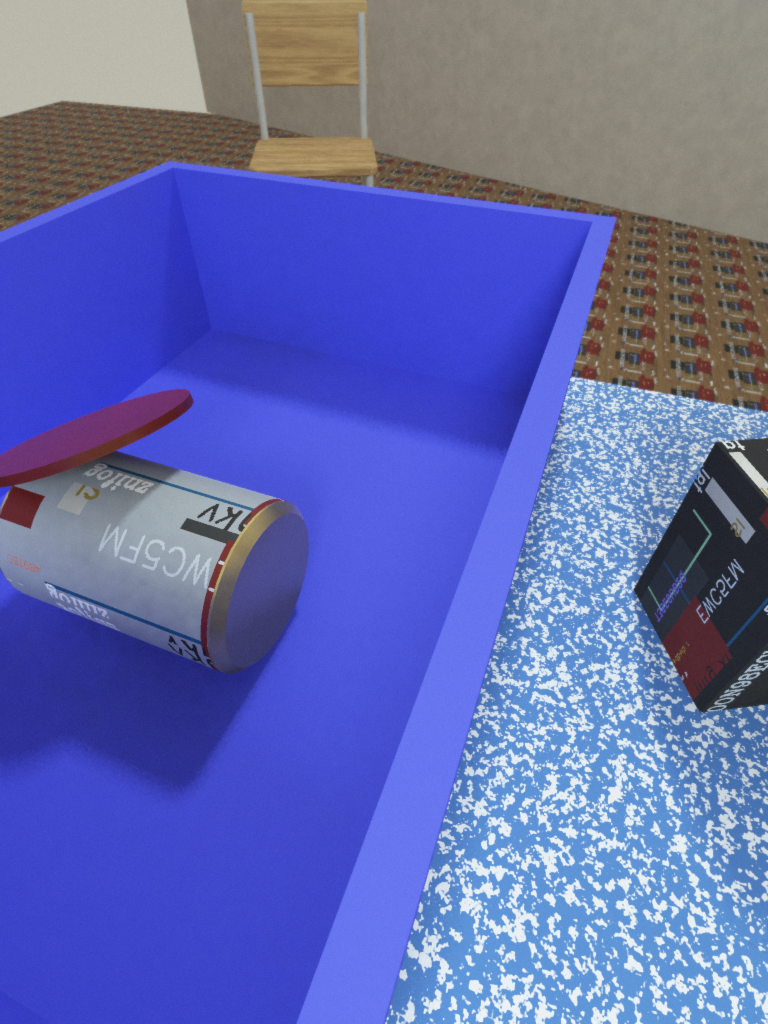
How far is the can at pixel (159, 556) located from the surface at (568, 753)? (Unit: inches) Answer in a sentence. Measured in 3D, the distance from the can at pixel (159, 556) to the surface at (568, 753) is 7.0 in.
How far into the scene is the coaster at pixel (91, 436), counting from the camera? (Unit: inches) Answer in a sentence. From the lens, the coaster at pixel (91, 436) is about 8.4 in away.
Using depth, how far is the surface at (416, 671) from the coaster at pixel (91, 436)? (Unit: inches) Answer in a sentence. The direct distance between the surface at (416, 671) and the coaster at pixel (91, 436) works out to 6.5 in.
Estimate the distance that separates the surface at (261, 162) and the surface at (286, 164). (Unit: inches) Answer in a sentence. Between the surface at (261, 162) and the surface at (286, 164), the distance is 3.6 in.
